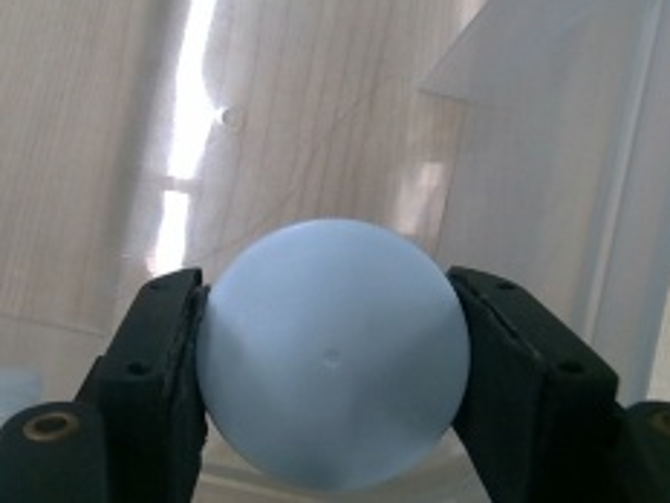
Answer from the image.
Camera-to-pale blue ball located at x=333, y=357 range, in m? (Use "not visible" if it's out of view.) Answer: The pale blue ball located at x=333, y=357 sits about 0.085 metres away.
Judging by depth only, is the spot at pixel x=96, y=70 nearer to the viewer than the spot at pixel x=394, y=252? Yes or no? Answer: No.
